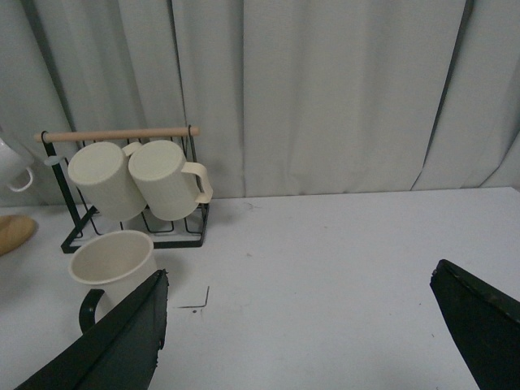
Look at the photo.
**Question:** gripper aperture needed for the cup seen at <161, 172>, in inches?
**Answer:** 3.3 inches.

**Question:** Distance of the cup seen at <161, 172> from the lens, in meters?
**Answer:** 0.422 meters.

